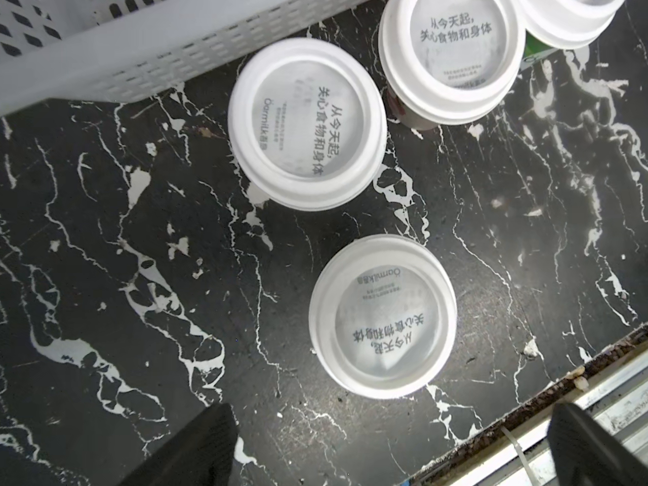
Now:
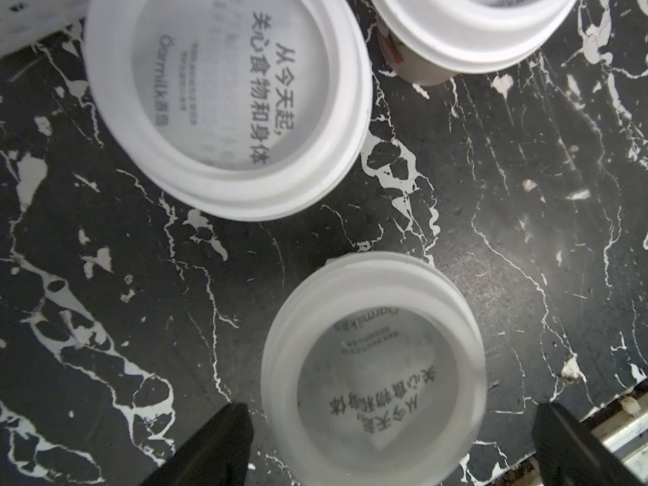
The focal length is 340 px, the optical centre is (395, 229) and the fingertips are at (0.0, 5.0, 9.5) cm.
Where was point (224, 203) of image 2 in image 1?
[294, 196]
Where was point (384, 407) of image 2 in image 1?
[389, 337]
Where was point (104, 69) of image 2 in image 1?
[238, 117]
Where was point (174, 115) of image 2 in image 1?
[270, 144]
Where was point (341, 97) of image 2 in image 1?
[371, 136]
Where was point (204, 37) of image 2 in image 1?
[290, 100]
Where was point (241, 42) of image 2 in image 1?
[312, 104]
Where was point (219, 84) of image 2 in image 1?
[297, 127]
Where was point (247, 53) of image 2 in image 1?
[315, 110]
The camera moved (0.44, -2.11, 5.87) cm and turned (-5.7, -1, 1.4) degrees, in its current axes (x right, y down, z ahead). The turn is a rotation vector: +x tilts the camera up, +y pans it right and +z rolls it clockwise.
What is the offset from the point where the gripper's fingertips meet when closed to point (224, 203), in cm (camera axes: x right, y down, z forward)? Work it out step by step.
In image 1: (294, 196)
Lens distortion: small
With the camera's turn undone = (294, 196) rotated by (5.7, 1, -1.4) degrees = (298, 164)
Parallax in x = 298 - 224 = 74 px
Pixels from centre = 298 - 395 = -97 px
Depth = (focal length × move right - pixels from centre × move ahead) / parallax = (340 × 0.44 - (-97) × 5.87) / 74 = (149.6 - (-569.39)) / 74 = 718.99 / 74 = 9.7 cm
Right of the camera = (x - centre x) × depth / focal length = (224 - 395) × 9.7 / 340 = -4.9 cm
Down from the camera = (y - centre y) × depth / focal length = (203 - 229) × 9.7 / 340 = -0.7 cm
From the fingertips = (right, down, depth) - fingertips = (-4.9, -0.7, 9.7) - (0.0, 5.0, 9.5) = (-4.9, -5.7, 0.2) cm
Between the fingers? no
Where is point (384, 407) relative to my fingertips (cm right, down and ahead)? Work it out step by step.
In image 1: (389, 337)
Lens distortion: small
With the camera's turn undone = (389, 337) rotated by (5.7, 1, -1.4) degrees = (397, 301)
Parallax in y = 301 - 407 = -106 px
Pixels from centre = 301 - 229 = 72 px
Depth = (focal length × move down - pixels from centre × move ahead) / parallax = (340 × (-2.11) - 72 × 5.87) / (-106) = (-717.4 - 422.64) / (-106) = -1140.04 / (-106) = 10.8 cm
Right of the camera ≈ -0.3 cm
Down from the camera ≈ 5.3 cm
From the fingertips = (right, down, depth) - fingertips = (-0.3, 5.3, 10.8) - (0.0, 5.0, 9.5) = (-0.3, 0.3, 1.3) cm
Between the fingers? maybe
